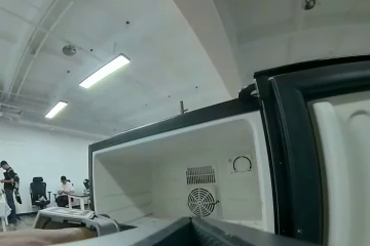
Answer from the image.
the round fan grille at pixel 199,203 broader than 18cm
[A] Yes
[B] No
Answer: B
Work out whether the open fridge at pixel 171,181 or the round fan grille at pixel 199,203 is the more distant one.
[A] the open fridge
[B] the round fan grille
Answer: A
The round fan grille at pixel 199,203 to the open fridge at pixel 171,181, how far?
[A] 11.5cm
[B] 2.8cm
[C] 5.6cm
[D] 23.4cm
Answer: A
